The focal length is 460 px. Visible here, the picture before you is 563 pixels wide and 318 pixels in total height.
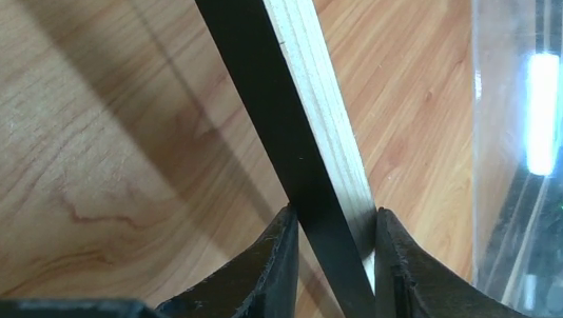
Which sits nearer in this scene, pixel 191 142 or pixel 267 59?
pixel 267 59

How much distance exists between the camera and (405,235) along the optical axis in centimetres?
11.4

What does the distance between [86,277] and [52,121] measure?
42 mm

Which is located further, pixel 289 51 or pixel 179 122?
pixel 179 122

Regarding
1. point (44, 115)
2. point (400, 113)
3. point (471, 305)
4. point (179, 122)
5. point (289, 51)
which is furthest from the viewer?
point (400, 113)

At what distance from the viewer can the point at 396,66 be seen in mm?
240

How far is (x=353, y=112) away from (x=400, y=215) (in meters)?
0.07

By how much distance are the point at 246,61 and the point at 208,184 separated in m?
0.06

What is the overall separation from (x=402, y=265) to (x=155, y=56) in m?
0.09

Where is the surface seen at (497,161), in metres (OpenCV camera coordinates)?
(0.181, 0.002, 0.363)

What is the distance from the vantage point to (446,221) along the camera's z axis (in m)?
0.30

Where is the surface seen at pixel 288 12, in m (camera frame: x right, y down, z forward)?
(0.002, -0.031, 0.096)

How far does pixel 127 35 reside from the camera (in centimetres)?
13.4

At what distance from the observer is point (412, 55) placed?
9.93 inches

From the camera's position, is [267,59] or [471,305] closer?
[471,305]

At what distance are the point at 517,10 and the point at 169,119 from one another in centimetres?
31.5

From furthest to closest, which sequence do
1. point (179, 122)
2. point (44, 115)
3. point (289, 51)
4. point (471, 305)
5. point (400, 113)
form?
point (400, 113)
point (179, 122)
point (44, 115)
point (289, 51)
point (471, 305)

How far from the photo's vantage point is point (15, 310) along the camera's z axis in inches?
1.43

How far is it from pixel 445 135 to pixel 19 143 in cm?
24.3

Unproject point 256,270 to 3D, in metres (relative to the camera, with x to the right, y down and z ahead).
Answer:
(-0.005, 0.023, 0.094)

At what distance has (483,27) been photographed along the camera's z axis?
325 mm

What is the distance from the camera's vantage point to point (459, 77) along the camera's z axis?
0.986 ft

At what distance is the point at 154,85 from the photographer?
0.14 m
